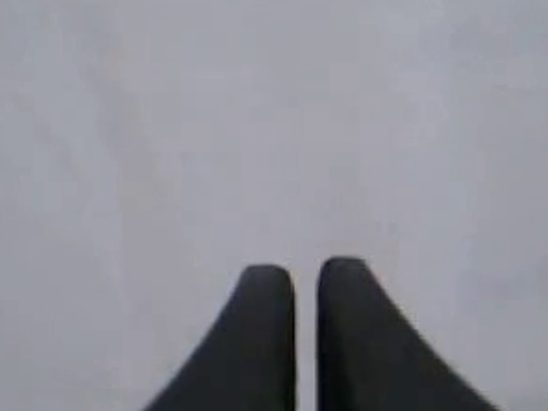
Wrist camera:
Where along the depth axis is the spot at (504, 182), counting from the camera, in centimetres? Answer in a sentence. The camera is separated from the spot at (504, 182) by 70.9 centimetres.
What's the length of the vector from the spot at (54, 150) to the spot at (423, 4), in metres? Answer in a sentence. The real-world distance between the spot at (54, 150) and the spot at (423, 4) is approximately 0.306 metres.
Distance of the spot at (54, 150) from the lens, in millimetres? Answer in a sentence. In camera coordinates, the spot at (54, 150) has a depth of 704 millimetres.
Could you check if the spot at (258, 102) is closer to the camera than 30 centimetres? no
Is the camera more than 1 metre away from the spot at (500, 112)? no
